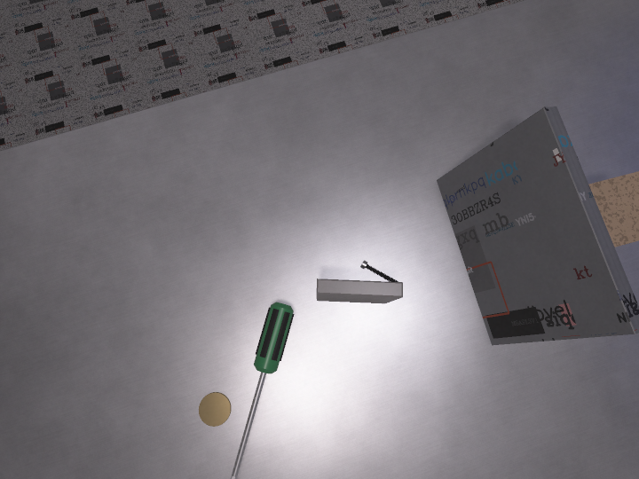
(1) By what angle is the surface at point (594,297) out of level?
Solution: 69 deg
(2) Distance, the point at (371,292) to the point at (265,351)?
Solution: 9 cm
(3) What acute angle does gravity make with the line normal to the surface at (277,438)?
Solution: 0 deg
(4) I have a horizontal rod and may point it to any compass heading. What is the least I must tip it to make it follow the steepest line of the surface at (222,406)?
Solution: 0 deg
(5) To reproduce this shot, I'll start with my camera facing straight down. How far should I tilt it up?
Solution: 12 deg
